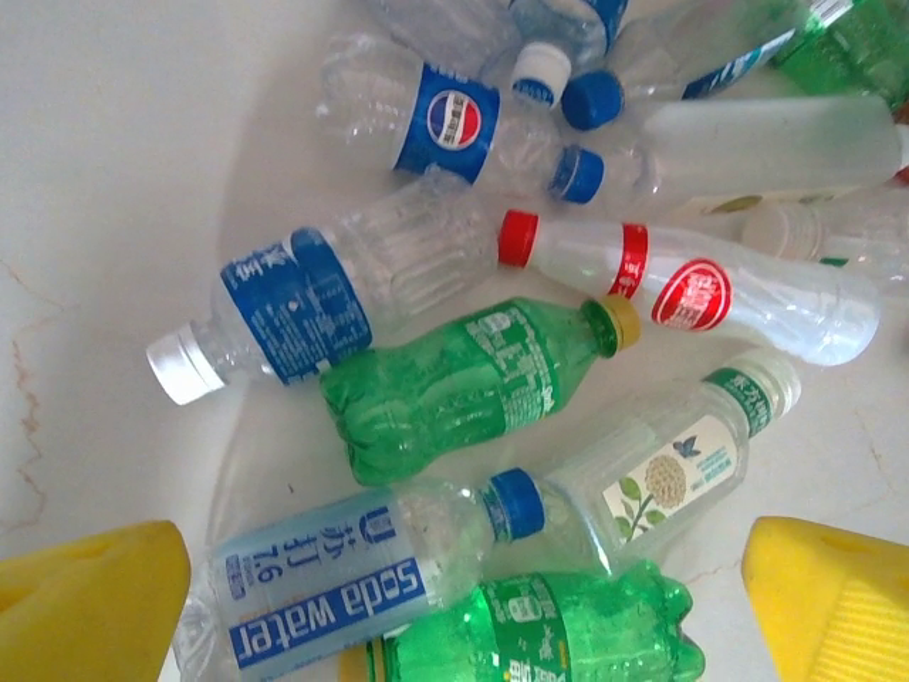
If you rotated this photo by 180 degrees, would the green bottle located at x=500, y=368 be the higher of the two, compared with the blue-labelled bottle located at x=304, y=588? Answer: no
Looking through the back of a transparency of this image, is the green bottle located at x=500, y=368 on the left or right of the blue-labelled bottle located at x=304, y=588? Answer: left
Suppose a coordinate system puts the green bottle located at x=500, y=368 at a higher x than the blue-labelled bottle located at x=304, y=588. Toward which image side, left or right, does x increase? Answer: right
